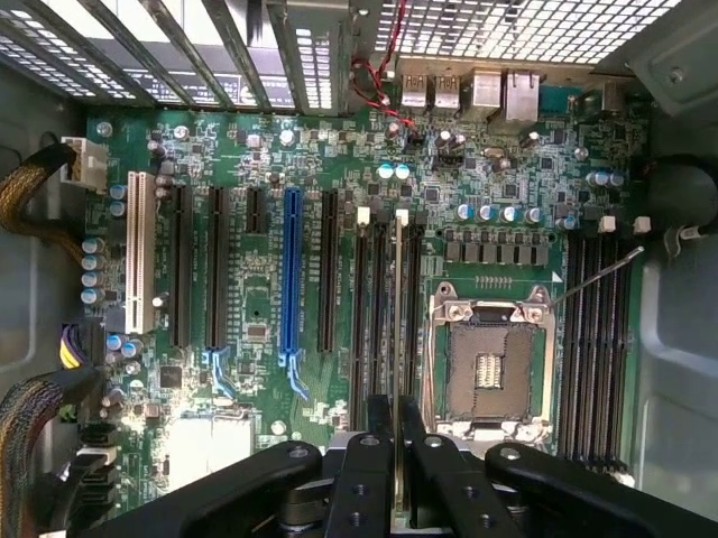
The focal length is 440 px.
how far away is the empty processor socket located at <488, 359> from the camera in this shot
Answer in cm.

25.6 cm from the camera.

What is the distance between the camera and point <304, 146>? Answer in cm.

The camera is 24.8 cm from point <304, 146>.

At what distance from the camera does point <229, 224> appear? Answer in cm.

Close to 24.2 cm.

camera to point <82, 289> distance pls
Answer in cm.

Point <82, 289> sits about 24.6 cm away.

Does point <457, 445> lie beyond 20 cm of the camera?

No

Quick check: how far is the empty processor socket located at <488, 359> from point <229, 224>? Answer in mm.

Approximately 166 mm.

